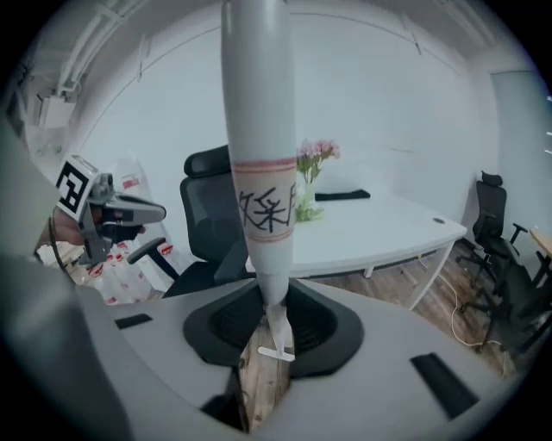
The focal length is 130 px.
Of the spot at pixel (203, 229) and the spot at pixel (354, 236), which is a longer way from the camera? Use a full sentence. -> Comparing how far the spot at pixel (203, 229) and the spot at pixel (354, 236) are from the camera, the farther is the spot at pixel (203, 229).
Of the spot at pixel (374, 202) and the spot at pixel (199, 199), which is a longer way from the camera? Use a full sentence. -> Comparing how far the spot at pixel (374, 202) and the spot at pixel (199, 199) are from the camera, the farther is the spot at pixel (199, 199).
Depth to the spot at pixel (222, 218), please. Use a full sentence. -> The camera sees the spot at pixel (222, 218) at a depth of 727 mm.
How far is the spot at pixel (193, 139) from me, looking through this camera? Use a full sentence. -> The spot at pixel (193, 139) is at a depth of 706 mm.
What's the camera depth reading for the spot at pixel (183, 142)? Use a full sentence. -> Looking through the camera, the spot at pixel (183, 142) is about 711 mm away.
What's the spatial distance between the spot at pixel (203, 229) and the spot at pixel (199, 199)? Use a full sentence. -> A string stretched from the spot at pixel (203, 229) to the spot at pixel (199, 199) would measure 190 mm.
